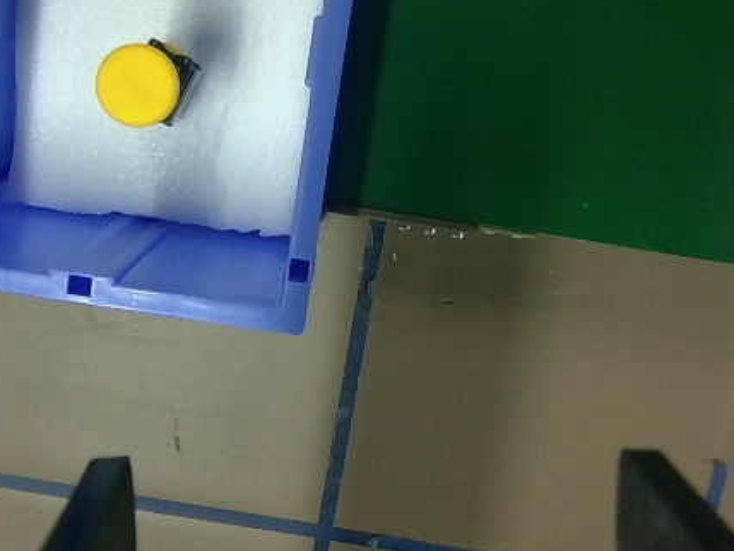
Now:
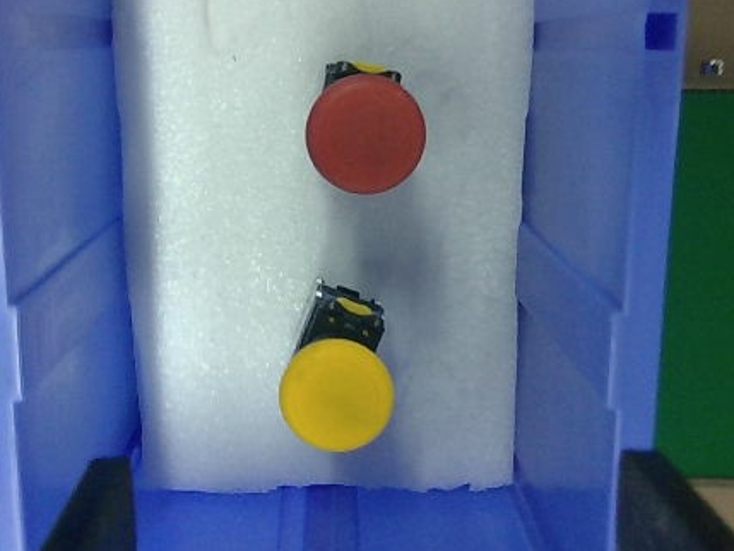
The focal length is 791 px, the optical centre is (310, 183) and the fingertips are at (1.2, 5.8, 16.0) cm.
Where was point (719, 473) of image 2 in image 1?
[435, 215]
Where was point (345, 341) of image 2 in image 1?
[150, 46]
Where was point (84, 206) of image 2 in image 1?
out of view
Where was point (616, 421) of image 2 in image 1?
[308, 97]
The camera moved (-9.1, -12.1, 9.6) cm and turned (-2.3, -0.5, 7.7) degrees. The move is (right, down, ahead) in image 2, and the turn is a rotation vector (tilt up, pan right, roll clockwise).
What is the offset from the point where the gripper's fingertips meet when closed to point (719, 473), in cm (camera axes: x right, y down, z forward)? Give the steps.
In image 1: (435, 215)
Lens distortion: small
Corrected for the turn = (435, 215) rotated by (2.3, 0.5, -7.7) degrees = (443, 166)
Parallax in y = 166 - 473 = -307 px
Pixels from centre = 166 - 183 = -17 px
Depth = (focal length * move down - pixels from centre * move ahead) / parallax = (791 * (-12.1) - (-17) * 9.6) / (-307) = (-9571.1 - (-163.2)) / (-307) = -9407.9 / (-307) = 30.6 cm
Right of the camera = (x - centre x) * depth / focal length = (719 - 310) * 30.6 / 791 = 15.8 cm
Down from the camera = (y - centre y) * depth / focal length = (473 - 183) * 30.6 / 791 = 11.2 cm
From the fingertips = (right, down, depth) - fingertips = (15.8, 11.2, 30.6) - (1.2, 5.8, 16.0) = (14.6, 5.4, 14.6) cm
If I closed now, would that point be between the fingertips? no
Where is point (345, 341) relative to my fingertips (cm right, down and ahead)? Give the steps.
In image 1: (150, 46)
Lens distortion: small
Corrected for the turn = (150, 46) rotated by (2.3, 0.5, -7.7) degrees = (137, 36)
Parallax in y = 36 - 341 = -305 px
Pixels from centre = 36 - 183 = -147 px
Depth = (focal length * move down - pixels from centre * move ahead) / parallax = (791 * (-12.1) - (-147) * 9.6) / (-305) = (-9571.1 - (-1411.2)) / (-305) = -8159.9 / (-305) = 26.8 cm
Right of the camera = (x - centre x) * depth / focal length = (345 - 310) * 26.8 / 791 = 1.2 cm
Down from the camera = (y - centre y) * depth / focal length = (341 - 183) * 26.8 / 791 = 5.4 cm
From the fingertips = (right, down, depth) - fingertips = (1.2, 5.4, 26.8) - (1.2, 5.8, 16.0) = (0.0, -0.4, 10.8) cm
If I closed now, would that point be between the fingertips? no
